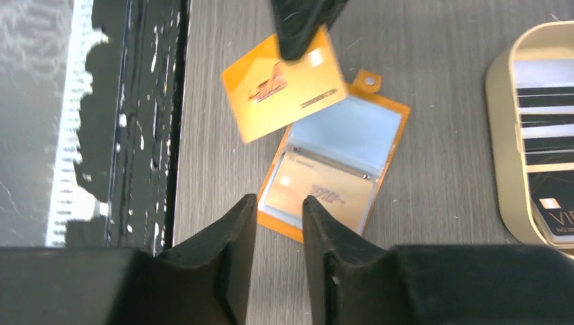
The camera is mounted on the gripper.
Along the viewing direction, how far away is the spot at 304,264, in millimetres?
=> About 274 millimetres.
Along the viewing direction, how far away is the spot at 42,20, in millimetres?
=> About 332 millimetres.
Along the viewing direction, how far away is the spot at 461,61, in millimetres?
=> About 283 millimetres.
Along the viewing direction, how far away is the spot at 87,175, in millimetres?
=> About 302 millimetres.
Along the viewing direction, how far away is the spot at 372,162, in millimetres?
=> About 269 millimetres.
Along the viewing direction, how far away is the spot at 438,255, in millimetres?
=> About 33 millimetres.
